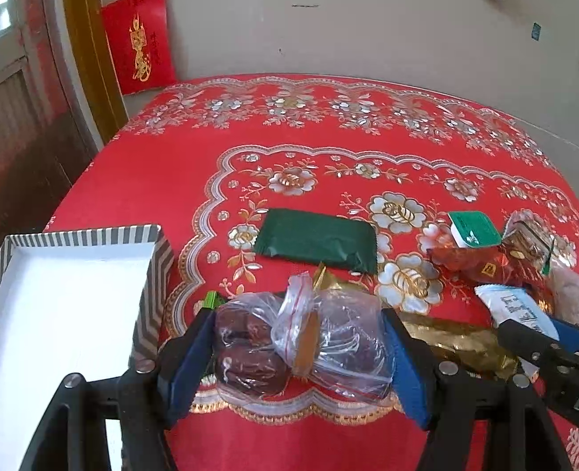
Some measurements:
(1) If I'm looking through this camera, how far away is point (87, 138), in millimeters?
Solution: 498 millimeters.
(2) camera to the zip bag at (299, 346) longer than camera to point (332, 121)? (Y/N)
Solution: N.
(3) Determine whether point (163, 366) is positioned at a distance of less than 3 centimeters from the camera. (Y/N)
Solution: N.
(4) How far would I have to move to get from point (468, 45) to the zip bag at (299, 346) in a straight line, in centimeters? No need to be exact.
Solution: 68 centimeters.
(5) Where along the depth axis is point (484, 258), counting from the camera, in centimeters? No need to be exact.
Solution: 18 centimeters.
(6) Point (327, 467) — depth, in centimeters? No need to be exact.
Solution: 12 centimeters.
